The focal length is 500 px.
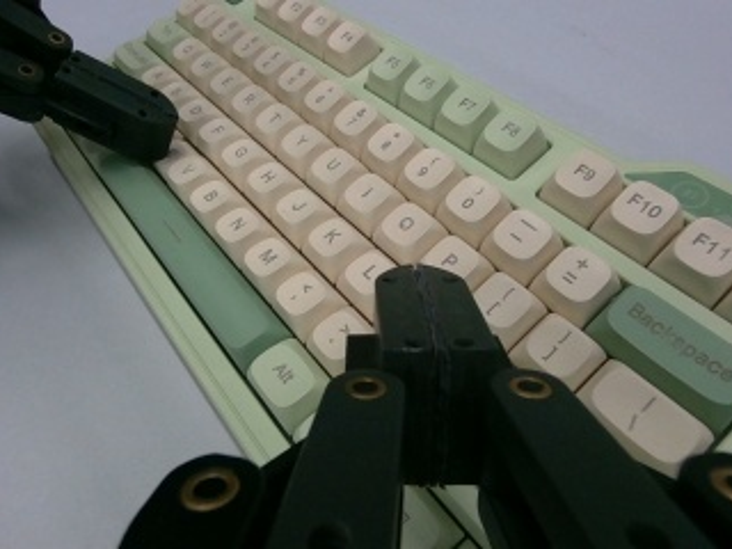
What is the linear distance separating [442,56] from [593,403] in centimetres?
19.3

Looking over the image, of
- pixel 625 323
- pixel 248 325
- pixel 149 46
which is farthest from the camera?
pixel 149 46

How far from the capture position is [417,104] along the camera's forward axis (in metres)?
0.177

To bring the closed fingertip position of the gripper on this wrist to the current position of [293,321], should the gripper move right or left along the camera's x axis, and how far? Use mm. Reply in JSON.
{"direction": "left", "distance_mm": 31}

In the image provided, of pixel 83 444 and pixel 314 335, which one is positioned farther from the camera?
pixel 83 444

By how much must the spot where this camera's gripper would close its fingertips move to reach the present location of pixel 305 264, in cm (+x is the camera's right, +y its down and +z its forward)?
(-2.9, -1.0, 4.4)

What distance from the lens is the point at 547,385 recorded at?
68 millimetres

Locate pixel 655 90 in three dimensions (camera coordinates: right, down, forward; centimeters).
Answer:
(12.4, -7.9, 21.0)

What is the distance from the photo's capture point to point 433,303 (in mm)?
85

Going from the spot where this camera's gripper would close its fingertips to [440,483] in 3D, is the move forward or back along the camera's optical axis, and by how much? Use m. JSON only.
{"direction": "back", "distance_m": 0.038}

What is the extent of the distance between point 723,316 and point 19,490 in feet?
0.697

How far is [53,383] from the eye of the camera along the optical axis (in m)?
0.180

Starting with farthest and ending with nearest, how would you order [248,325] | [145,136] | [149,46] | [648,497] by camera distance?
1. [149,46]
2. [145,136]
3. [248,325]
4. [648,497]

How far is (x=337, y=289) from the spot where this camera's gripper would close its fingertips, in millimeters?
44

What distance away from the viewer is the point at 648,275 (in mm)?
132

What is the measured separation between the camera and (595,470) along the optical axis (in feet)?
0.168

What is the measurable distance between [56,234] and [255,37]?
12.4 centimetres

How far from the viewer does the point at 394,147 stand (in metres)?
0.167

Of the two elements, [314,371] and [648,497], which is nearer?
[648,497]

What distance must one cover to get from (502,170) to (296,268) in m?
0.073

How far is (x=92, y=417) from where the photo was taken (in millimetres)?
169

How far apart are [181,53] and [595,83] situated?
188 mm

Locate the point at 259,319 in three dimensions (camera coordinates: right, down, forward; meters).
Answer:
(-0.031, 0.013, 0.148)

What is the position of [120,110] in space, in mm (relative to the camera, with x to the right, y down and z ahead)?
(-86, -57, 173)

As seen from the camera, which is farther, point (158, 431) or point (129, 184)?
point (129, 184)

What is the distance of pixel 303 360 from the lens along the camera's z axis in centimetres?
13.7

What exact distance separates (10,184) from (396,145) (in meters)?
0.205
